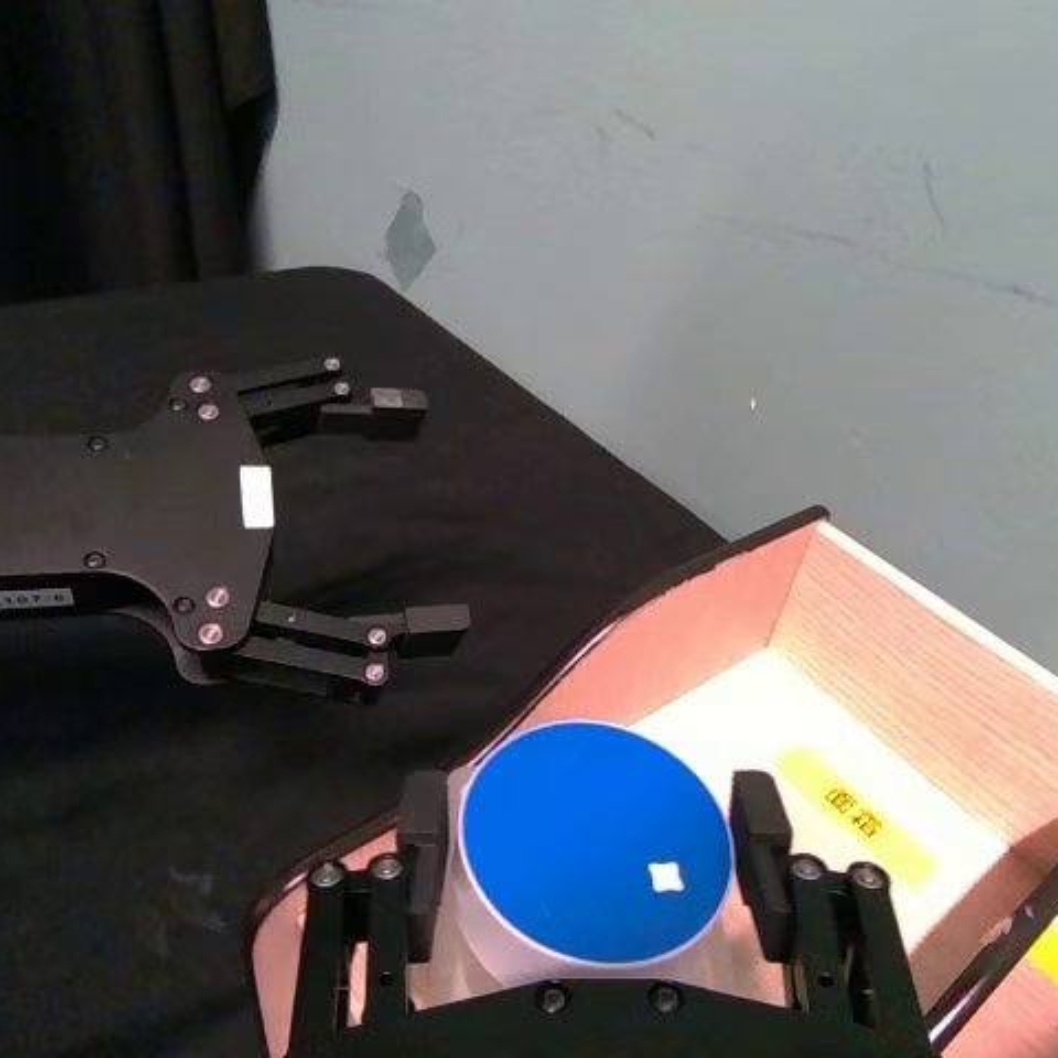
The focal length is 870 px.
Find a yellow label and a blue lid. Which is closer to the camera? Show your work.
Yellow label: pixel (847, 807), depth ≈ 24.8 cm
Blue lid: pixel (596, 840), depth ≈ 14.4 cm
Depths: 14.4 < 24.8
Answer: blue lid
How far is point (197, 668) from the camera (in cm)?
22.4
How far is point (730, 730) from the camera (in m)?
0.266
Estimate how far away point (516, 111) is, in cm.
52.7
